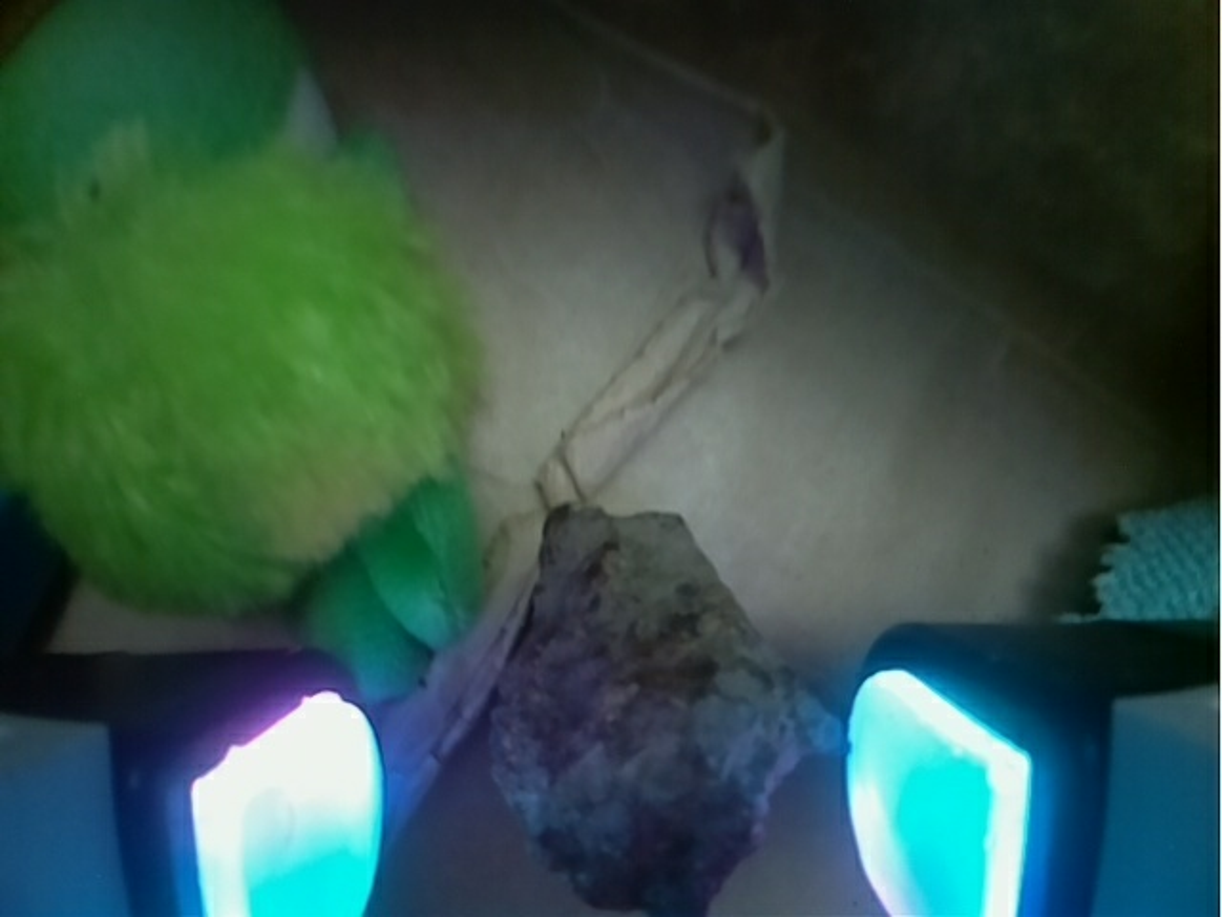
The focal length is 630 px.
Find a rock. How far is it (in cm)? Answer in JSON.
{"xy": [652, 725], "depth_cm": 5.2}
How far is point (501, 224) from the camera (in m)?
0.084
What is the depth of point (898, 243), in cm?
9.2
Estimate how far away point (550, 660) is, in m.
0.065
